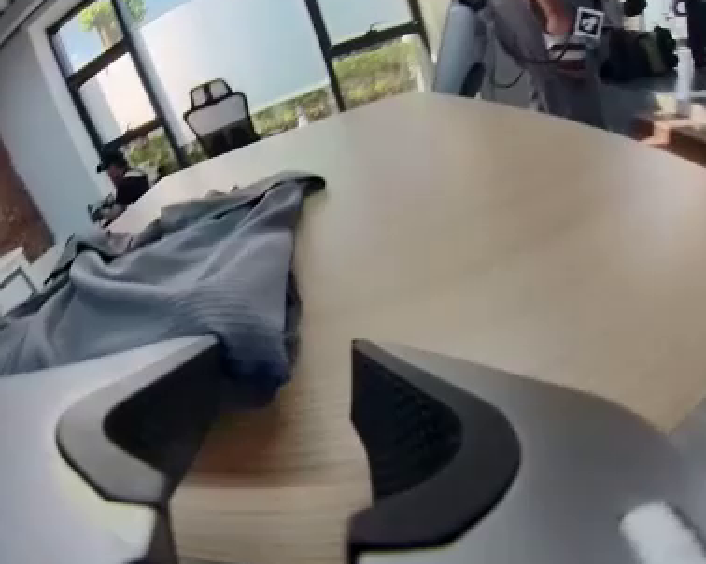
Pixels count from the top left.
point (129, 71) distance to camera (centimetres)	157.9
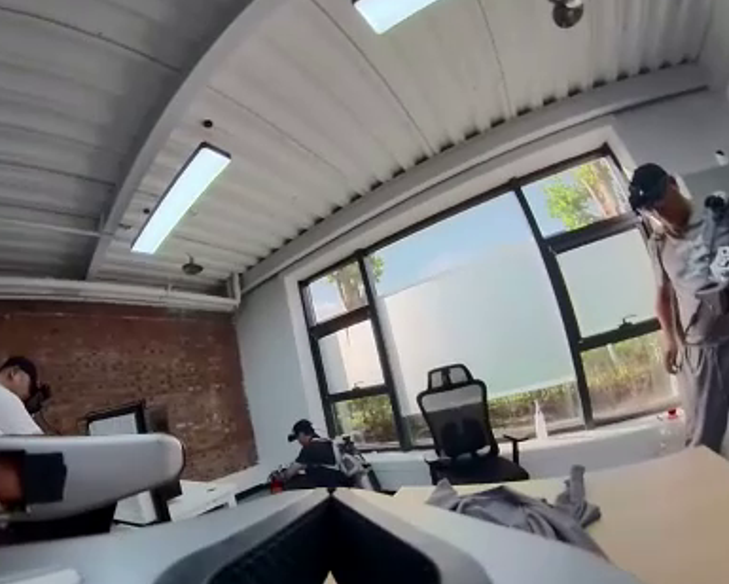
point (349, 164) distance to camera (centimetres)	232.9
